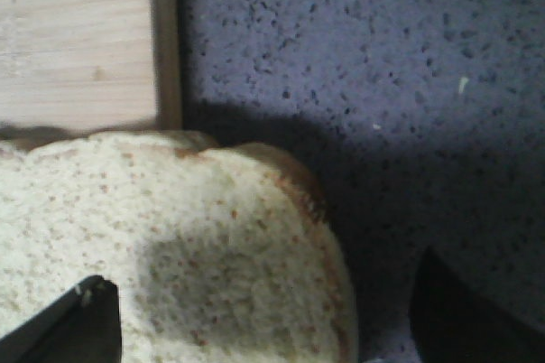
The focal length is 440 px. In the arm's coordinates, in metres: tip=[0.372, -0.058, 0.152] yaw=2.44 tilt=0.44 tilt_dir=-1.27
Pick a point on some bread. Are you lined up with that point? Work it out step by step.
Bread: pixel (213, 238)
Spot straight below the gripper: (275, 293)
Gap right in the image: about -0.019 m
Gap up in the image: about 0.014 m
Image right, in the arm's axes = (cos(yaw), sin(yaw)) = (cos(2.44), sin(2.44)) = (-0.764, 0.645)
Image up, in the arm's axes = (-sin(yaw), cos(yaw)) = (-0.645, -0.764)
Move = gap right * image right + gap up * image up = -0.019 * (-0.764, 0.645) + 0.014 * (-0.645, -0.764) = (0.005, -0.023) m
Target = tip + move = (0.372, -0.058) + (0.005, -0.023) = (0.377, -0.081) m
Distance to move = sqrt(0.005^2 + (-0.023)^2) = 0.024 m
Lined up (within 0.02 m)? 0.024 >= 0.02, so no
